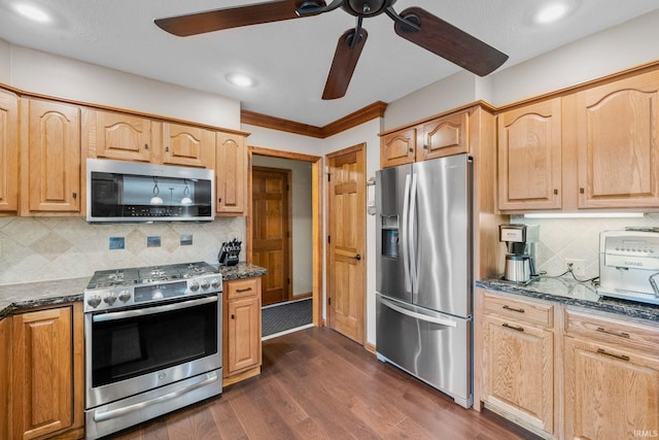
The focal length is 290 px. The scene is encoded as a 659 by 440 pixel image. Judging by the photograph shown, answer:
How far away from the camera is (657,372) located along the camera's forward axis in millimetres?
1430

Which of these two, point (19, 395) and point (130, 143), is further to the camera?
point (130, 143)

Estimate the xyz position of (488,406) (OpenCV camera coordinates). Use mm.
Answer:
(1167, 1367, 2092)

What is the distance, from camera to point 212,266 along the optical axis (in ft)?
8.79

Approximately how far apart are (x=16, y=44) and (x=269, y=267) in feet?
11.7

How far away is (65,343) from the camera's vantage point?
1.79 metres

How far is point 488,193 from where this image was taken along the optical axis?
2215 millimetres

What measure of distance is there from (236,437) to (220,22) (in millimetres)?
2362

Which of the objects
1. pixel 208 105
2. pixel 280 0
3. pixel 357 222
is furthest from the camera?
pixel 357 222

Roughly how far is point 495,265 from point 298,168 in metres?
3.49

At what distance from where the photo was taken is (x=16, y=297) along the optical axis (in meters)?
1.72

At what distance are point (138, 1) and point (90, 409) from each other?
8.15ft

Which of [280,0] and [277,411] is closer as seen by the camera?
[280,0]

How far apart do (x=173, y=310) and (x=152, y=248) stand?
77 cm

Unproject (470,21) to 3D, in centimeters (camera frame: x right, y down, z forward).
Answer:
(85, -120, 173)

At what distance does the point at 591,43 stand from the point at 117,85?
348 cm

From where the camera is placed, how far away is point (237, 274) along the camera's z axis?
240cm

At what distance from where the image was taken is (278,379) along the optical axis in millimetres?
2547

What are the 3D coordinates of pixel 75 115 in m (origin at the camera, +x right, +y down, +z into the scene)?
(-1.83, -0.75, 2.06)

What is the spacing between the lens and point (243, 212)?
2.80 metres

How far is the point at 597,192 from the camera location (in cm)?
178

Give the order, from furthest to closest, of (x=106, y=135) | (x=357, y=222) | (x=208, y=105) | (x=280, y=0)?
(x=357, y=222) > (x=208, y=105) > (x=106, y=135) > (x=280, y=0)

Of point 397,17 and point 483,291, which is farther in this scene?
point 483,291
